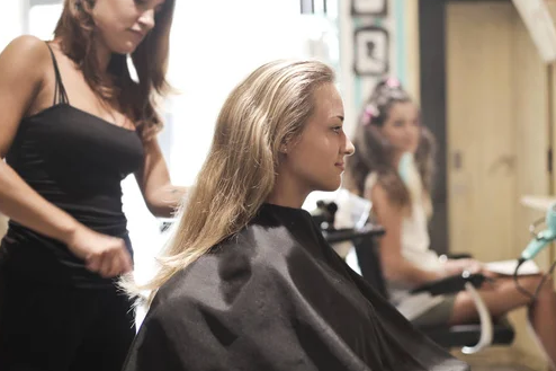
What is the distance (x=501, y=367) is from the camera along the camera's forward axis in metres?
3.97

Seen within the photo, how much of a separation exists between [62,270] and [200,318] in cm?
70

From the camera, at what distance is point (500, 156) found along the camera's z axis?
13.1 ft

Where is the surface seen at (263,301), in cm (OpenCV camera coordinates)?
(-3, 21, 146)

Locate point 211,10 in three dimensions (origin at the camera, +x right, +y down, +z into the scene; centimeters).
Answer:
(-31, -80, 369)

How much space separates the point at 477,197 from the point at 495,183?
0.11 metres

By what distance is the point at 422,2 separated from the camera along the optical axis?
3957mm

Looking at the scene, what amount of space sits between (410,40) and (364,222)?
1023 mm

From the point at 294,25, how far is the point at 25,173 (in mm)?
2001

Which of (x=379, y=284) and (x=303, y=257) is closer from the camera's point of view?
(x=303, y=257)

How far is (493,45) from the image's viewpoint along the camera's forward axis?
3949mm

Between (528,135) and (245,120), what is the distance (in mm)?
2748

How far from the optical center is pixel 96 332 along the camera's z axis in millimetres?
2018

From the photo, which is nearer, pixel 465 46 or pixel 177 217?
pixel 177 217

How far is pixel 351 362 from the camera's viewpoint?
4.65 ft

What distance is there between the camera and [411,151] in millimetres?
3991

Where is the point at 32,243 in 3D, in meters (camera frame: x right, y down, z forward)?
(-0.60, 0.14, 1.97)

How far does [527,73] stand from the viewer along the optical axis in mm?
3907

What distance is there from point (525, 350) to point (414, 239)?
76cm

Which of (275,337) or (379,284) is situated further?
(379,284)

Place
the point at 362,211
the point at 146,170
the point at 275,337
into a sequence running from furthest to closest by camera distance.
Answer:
the point at 362,211
the point at 146,170
the point at 275,337

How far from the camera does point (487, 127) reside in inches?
157

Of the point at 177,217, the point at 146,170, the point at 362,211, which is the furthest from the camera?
the point at 362,211
